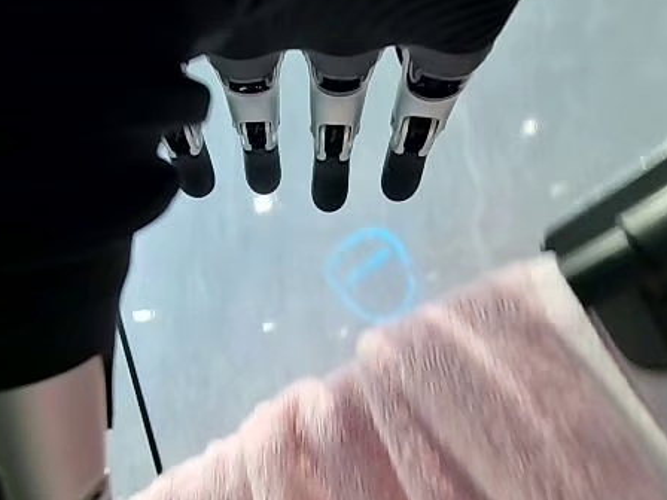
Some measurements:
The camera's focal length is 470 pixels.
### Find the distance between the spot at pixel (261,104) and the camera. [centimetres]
around 15 centimetres

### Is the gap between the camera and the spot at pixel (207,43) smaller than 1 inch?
no

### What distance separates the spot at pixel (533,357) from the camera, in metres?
around 0.17 metres

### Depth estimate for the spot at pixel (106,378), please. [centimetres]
around 6 centimetres

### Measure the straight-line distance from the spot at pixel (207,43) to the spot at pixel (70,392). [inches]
around 2 inches

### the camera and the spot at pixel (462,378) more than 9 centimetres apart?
yes

